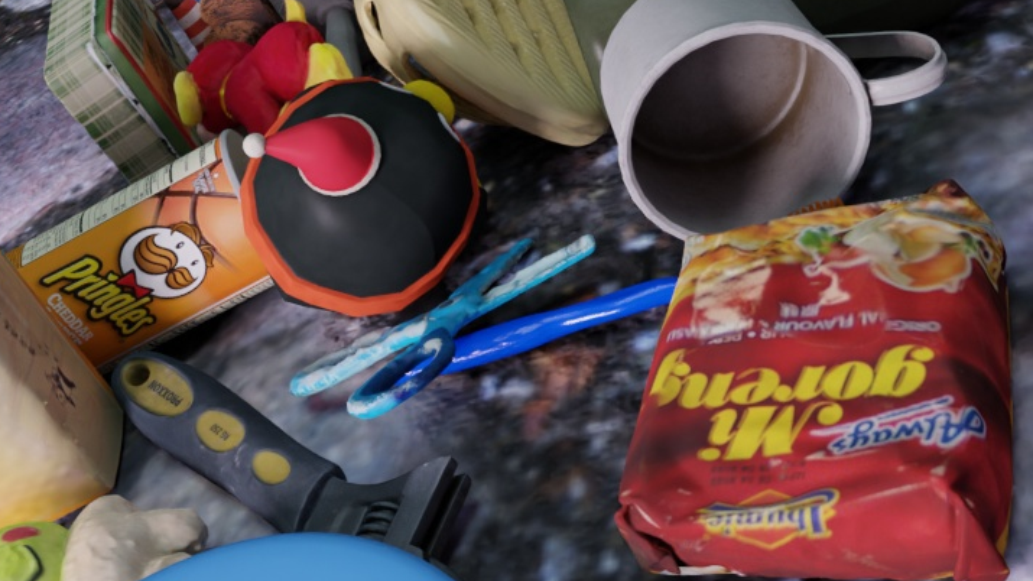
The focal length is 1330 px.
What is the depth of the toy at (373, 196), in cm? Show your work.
Endpoints: (239, 196), (480, 196)
Physical span: about 9.6 cm
Span in pixels = 480 - 239 = 241 px
Depth = focal length * physical span / span in pixels = 1330 * 9.6 / 241 = 53.0 cm
